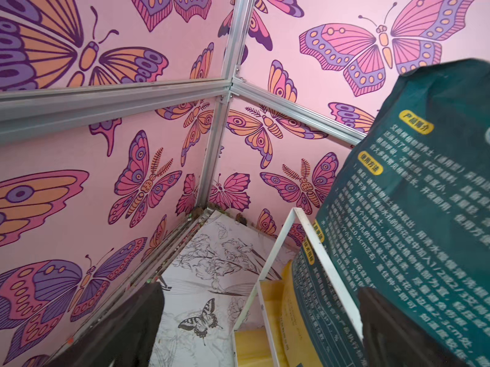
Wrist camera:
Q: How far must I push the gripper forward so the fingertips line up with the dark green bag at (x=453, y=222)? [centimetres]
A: Roughly 4.2 centimetres.
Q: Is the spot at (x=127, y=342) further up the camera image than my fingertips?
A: No.
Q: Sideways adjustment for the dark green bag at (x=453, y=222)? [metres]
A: Right 0.122 metres.
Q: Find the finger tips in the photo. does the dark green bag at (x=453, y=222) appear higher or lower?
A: Higher.
